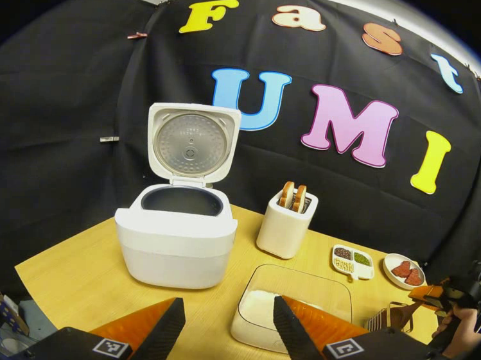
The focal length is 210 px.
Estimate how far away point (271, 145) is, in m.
0.751
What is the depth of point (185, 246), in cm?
32.9
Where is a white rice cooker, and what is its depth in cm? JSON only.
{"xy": [175, 244], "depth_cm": 32.5}
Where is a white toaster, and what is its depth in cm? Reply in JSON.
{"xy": [286, 230], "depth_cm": 52.3}
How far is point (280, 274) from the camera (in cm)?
39.0
